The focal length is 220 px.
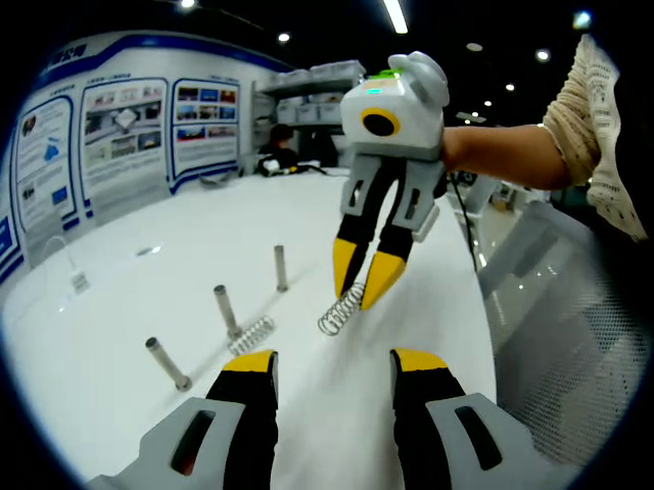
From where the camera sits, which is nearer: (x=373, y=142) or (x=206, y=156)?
(x=373, y=142)

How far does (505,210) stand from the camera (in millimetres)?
3766

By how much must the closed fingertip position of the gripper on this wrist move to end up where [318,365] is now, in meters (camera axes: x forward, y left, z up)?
(0.051, 0.014, -0.041)

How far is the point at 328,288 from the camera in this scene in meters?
0.268

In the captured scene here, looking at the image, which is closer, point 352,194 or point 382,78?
point 382,78

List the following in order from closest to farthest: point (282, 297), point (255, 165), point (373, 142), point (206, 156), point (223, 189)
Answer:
point (373, 142) → point (282, 297) → point (223, 189) → point (255, 165) → point (206, 156)

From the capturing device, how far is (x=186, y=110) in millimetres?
1494

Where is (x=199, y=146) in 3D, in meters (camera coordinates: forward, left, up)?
(1.818, 1.394, 1.112)

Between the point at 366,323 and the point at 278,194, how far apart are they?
64.8cm

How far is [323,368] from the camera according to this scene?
0.165 m

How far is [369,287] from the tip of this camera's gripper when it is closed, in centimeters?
5.7

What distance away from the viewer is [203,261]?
1.021 feet

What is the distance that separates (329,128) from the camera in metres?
2.366

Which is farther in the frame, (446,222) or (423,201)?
(446,222)

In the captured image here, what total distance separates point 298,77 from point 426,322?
9.210 ft

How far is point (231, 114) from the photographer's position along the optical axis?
2.029 m

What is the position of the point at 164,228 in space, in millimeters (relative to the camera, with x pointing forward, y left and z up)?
(450, 441, 59)

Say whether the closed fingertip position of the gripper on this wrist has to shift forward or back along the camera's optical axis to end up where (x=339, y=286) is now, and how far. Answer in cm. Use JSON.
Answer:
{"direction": "forward", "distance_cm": 5.3}

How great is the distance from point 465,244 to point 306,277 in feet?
1.141

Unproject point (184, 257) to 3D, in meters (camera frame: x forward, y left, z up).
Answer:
(0.320, 0.257, -0.013)

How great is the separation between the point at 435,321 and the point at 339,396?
0.449 feet

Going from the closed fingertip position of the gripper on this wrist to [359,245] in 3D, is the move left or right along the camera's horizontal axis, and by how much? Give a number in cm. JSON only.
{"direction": "right", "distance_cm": 1.9}

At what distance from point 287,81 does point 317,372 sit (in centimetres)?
292.6

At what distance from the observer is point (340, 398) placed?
13.9 cm

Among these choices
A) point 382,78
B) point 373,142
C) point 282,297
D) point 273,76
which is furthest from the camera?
point 273,76

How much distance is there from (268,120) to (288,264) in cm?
292.9

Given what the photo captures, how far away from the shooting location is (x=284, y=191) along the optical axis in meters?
0.799
